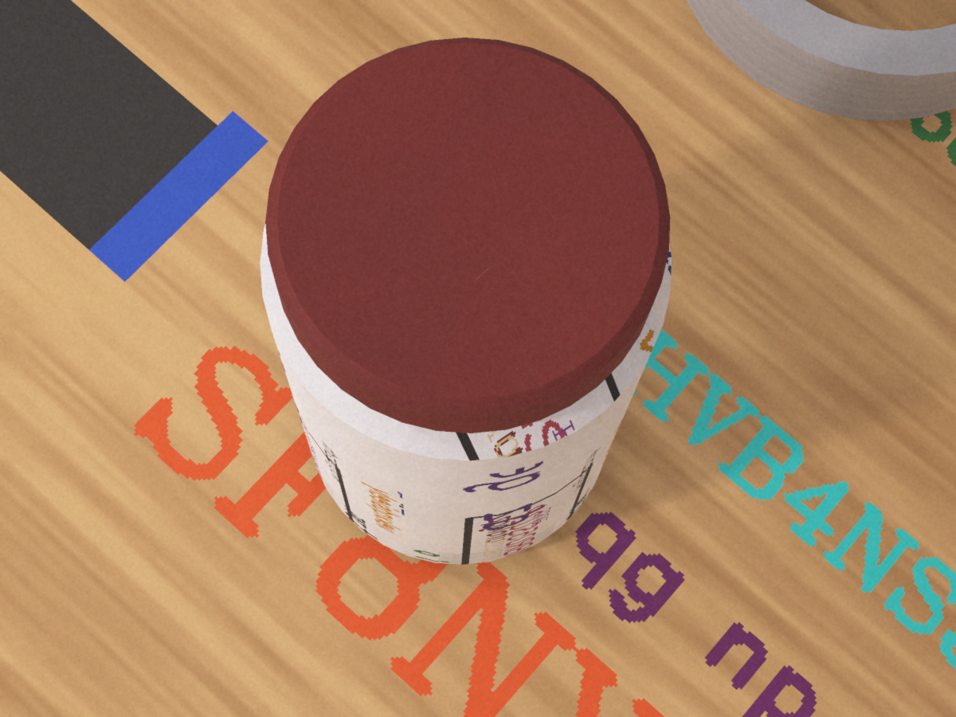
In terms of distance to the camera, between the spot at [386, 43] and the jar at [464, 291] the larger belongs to the spot at [386, 43].
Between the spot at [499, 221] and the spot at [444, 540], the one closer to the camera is the spot at [499, 221].
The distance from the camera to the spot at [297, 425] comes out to 365 millimetres.
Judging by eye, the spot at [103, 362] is 368 millimetres from the camera.
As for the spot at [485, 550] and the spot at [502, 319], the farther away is the spot at [485, 550].
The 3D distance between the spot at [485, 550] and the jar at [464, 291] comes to 106 millimetres.
